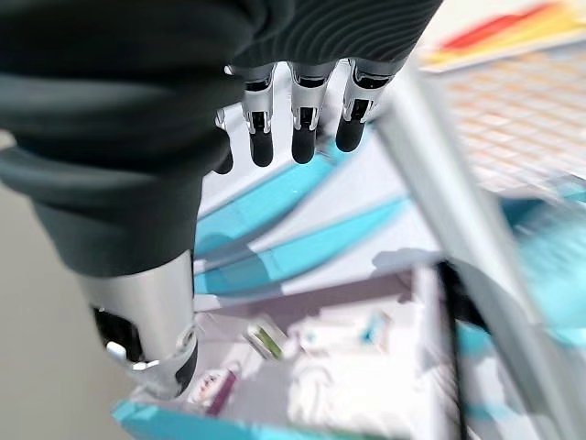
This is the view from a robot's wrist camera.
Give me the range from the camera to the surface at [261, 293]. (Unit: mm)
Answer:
That's 431 millimeters.
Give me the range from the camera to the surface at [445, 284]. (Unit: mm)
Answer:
That's 303 millimeters.
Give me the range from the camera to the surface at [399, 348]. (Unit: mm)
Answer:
That's 349 millimeters.
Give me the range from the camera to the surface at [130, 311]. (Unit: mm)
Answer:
That's 52 millimeters.
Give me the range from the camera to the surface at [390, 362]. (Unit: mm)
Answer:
That's 341 millimeters.
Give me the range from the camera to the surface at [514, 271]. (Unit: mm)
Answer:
That's 293 millimeters.
